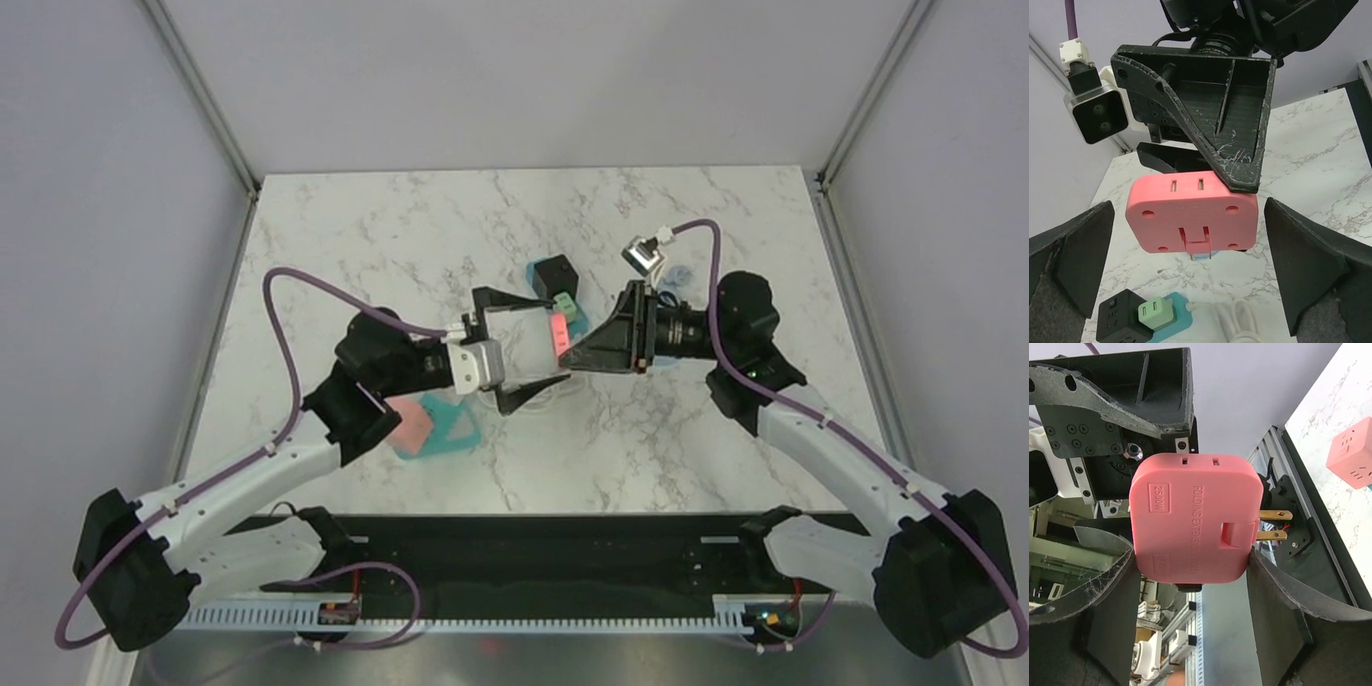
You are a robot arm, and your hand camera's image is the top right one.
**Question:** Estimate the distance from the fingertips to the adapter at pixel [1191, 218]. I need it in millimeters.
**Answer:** 15 mm

